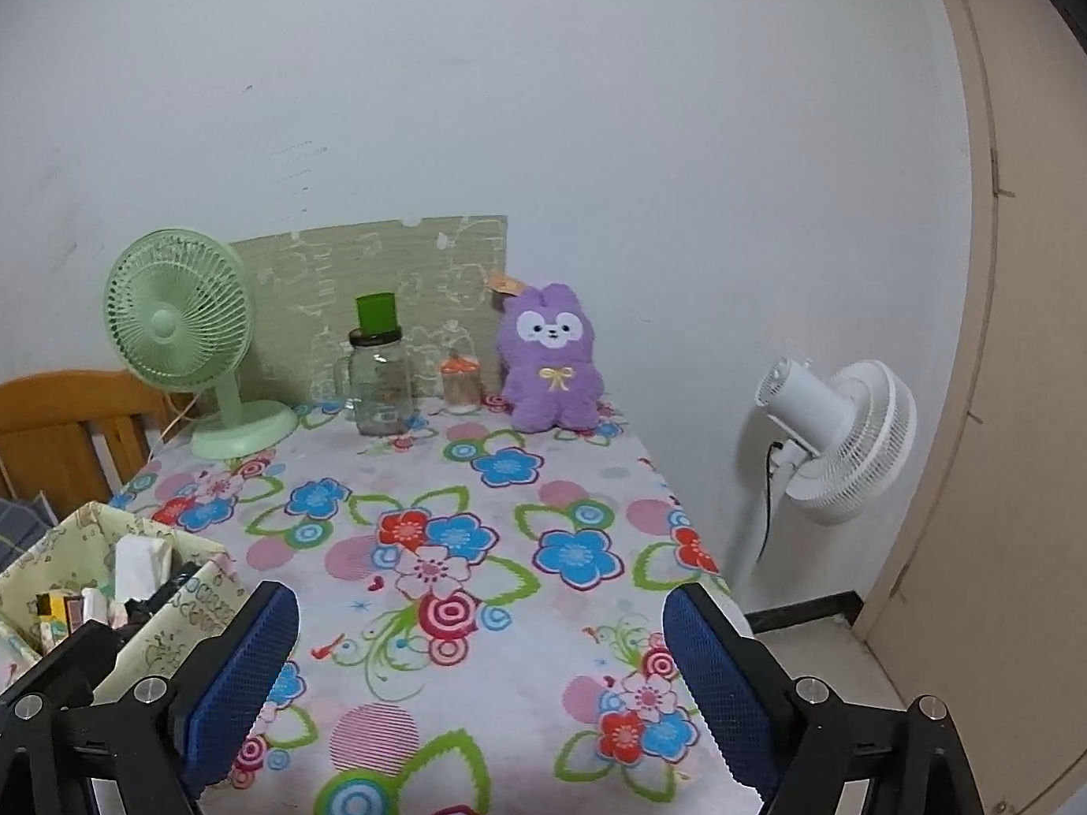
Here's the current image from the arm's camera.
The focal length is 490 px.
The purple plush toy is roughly 125 mm across.
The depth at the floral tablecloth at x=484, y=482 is 538 mm.
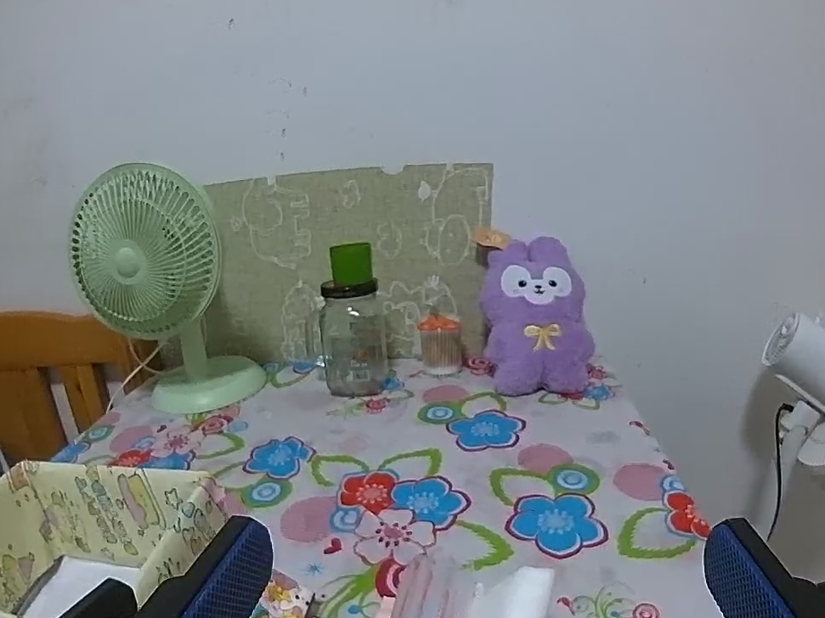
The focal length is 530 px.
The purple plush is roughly 123 mm across.
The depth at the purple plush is 638 mm.
